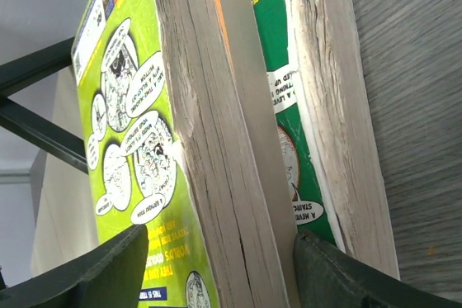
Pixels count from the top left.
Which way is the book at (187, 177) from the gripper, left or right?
The book at (187, 177)? left.

